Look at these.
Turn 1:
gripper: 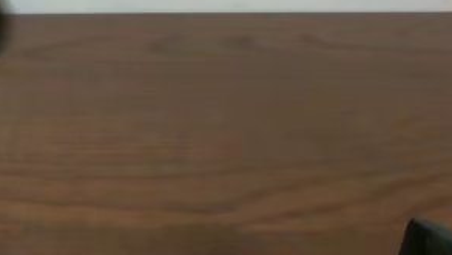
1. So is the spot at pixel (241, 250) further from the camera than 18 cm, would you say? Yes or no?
Yes.
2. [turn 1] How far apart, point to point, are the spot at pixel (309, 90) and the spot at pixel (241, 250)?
I get 20.2 cm.
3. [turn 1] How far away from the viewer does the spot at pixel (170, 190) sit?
Depth: 34.8 cm.
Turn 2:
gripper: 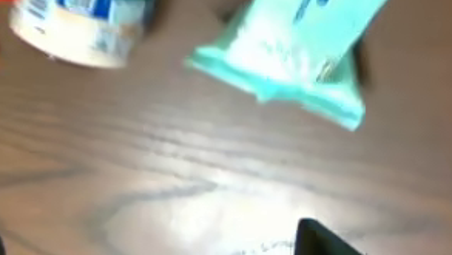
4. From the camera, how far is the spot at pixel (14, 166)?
The depth is 33.7 cm.
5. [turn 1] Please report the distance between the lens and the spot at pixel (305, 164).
I'd estimate 38.5 cm.
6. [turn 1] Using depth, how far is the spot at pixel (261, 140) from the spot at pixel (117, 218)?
About 13.5 cm, straight-line.
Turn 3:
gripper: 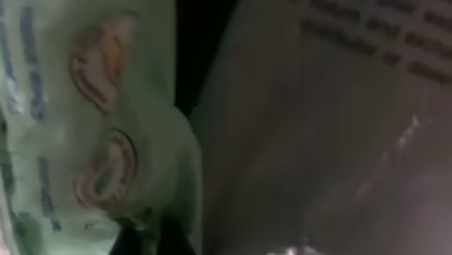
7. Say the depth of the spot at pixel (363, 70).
The spot at pixel (363, 70) sits about 7.9 cm away.
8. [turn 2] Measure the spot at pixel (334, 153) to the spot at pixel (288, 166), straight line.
Approximately 2.6 cm.
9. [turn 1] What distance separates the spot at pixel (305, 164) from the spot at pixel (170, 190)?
It comes to 10.4 cm.
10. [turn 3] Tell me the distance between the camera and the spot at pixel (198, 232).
Roughly 9.1 cm from the viewpoint.
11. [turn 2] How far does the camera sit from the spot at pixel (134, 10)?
The depth is 23.6 cm.
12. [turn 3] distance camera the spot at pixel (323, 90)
Approximately 8.1 cm.
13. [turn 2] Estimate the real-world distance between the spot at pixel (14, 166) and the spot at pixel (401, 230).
roughly 24.5 cm
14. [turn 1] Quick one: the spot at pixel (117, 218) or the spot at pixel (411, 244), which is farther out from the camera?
My answer is the spot at pixel (117, 218).
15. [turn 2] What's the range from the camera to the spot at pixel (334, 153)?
About 28.4 cm from the camera.
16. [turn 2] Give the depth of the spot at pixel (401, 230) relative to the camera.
The camera is 28.8 cm from the spot at pixel (401, 230).
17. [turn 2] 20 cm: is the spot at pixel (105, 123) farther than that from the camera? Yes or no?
Yes.
